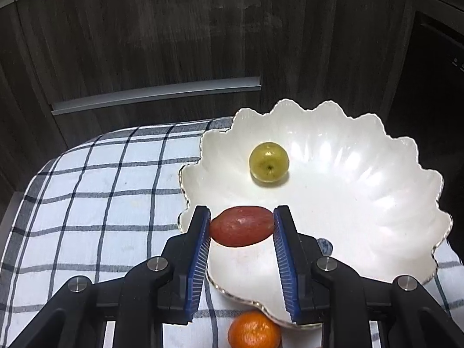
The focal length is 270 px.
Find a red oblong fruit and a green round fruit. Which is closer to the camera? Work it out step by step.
Red oblong fruit: pixel (242, 226), depth ~ 11.2 cm
Green round fruit: pixel (269, 169), depth ~ 31.1 cm
Comparison: 11.2 < 31.1
Closer to the camera: red oblong fruit
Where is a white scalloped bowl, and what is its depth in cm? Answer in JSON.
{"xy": [411, 179], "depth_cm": 27.5}
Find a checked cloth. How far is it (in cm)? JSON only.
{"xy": [91, 197], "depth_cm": 31.9}
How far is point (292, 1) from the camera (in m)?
0.537
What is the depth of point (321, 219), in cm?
29.2
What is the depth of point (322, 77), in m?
0.681
